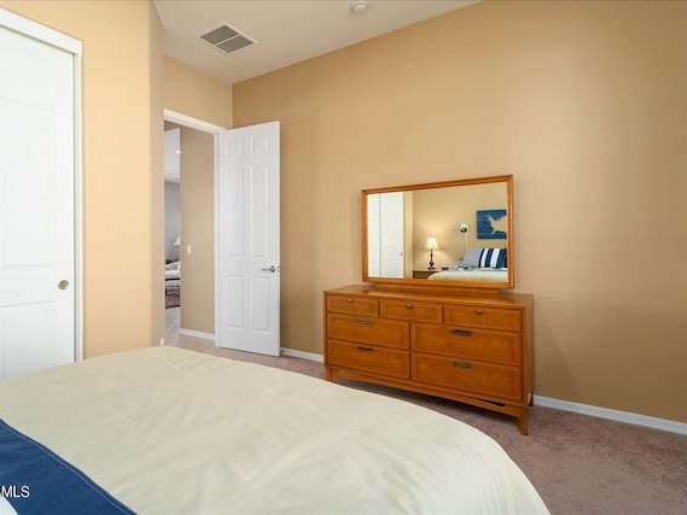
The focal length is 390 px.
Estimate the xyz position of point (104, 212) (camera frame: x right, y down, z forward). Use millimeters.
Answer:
(-1544, -288, 2464)

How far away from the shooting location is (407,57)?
10.7ft

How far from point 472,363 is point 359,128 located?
2.20 metres

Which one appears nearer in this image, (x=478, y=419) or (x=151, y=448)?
(x=151, y=448)

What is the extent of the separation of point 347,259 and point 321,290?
42cm

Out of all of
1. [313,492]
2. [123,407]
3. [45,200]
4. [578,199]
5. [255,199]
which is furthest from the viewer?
[255,199]

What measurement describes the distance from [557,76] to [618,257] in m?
1.28

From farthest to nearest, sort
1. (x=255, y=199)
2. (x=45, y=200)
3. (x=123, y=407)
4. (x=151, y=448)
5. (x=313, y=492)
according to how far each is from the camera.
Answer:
(x=255, y=199)
(x=45, y=200)
(x=123, y=407)
(x=151, y=448)
(x=313, y=492)

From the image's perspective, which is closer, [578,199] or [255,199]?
[578,199]

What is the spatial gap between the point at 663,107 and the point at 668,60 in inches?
11.0

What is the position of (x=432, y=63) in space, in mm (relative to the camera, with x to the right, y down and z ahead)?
(712, -1558, 3157)

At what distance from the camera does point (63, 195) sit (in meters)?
2.30

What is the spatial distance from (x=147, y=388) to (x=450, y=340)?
193cm

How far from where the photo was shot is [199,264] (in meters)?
4.74

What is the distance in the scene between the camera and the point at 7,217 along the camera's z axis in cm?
207

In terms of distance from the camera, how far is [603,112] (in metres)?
2.58

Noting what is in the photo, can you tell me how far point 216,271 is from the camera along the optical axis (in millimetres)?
4264

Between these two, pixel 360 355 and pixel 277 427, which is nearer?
pixel 277 427

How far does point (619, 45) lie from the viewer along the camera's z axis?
2.53 m

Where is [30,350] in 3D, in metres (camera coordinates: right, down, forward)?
(-1.79, 0.53, 2.17)

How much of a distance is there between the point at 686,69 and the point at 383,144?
1.96m

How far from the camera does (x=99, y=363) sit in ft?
4.90

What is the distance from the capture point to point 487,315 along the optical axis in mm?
2494
